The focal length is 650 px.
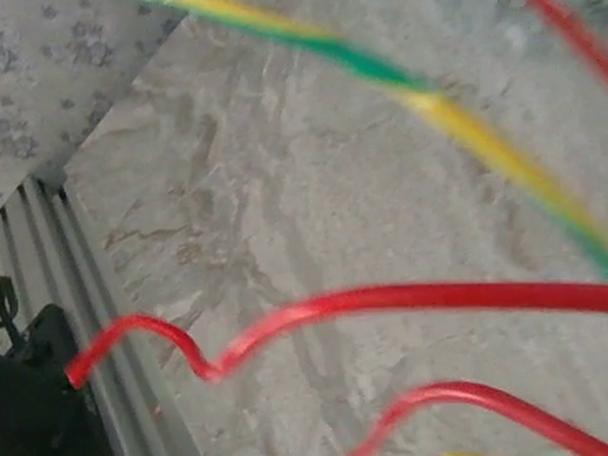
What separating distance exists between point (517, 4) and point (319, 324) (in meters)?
0.185

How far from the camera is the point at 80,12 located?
578mm

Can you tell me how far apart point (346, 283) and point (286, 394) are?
0.059 m

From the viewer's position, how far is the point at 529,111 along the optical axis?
0.292 meters

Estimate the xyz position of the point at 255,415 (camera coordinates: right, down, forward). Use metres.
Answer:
(-0.023, 0.089, 0.302)

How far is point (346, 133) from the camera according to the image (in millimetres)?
360

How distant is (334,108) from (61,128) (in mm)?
353

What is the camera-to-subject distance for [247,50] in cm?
47.0

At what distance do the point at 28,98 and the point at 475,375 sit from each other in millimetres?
504

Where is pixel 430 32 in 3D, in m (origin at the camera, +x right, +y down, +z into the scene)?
(0.068, -0.106, 0.358)

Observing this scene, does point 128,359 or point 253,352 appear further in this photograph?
point 128,359

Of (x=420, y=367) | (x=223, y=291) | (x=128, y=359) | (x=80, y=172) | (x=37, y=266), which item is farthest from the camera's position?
(x=80, y=172)

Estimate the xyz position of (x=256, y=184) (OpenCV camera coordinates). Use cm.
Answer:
(-2.9, -2.6, 38.7)

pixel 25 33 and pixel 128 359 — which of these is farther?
pixel 25 33

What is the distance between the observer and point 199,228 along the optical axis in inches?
15.81

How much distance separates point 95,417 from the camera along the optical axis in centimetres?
37.1

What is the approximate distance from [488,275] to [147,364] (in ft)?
0.668

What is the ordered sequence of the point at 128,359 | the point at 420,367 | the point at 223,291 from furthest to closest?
the point at 128,359 → the point at 223,291 → the point at 420,367

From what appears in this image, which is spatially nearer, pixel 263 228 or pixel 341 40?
pixel 263 228

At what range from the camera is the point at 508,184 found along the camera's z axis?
281 mm

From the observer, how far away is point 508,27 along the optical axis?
325mm

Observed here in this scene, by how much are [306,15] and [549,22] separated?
18.2 centimetres

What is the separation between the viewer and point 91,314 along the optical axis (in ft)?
1.429
